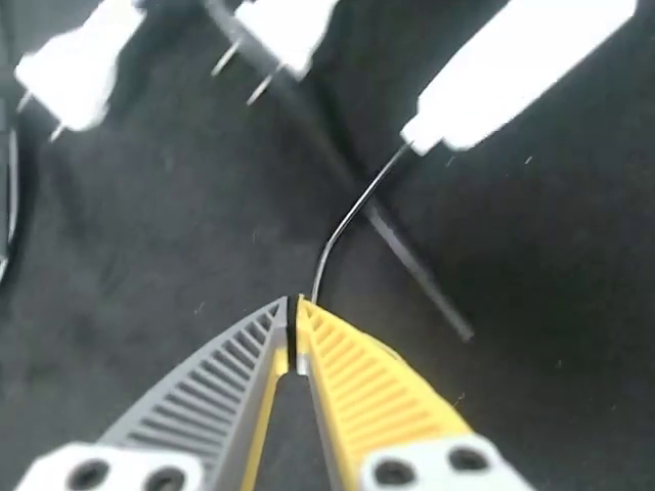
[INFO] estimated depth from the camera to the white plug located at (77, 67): 13 cm
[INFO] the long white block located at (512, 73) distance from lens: 13 cm
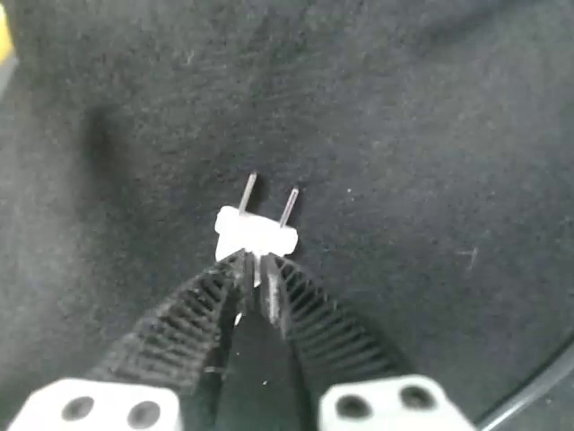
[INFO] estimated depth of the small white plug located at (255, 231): 12 cm
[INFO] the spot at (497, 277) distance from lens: 12 cm
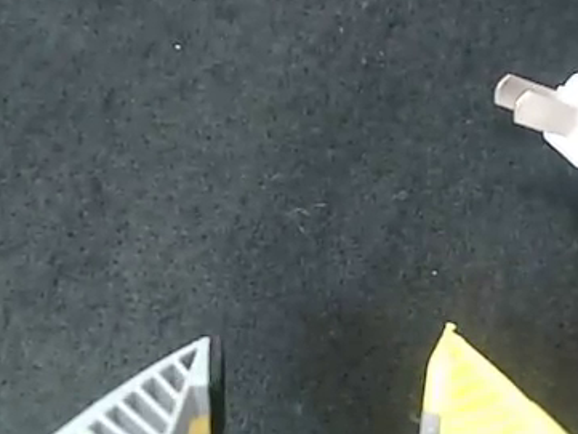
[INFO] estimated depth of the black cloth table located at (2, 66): 16 cm
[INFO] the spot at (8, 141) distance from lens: 16 cm
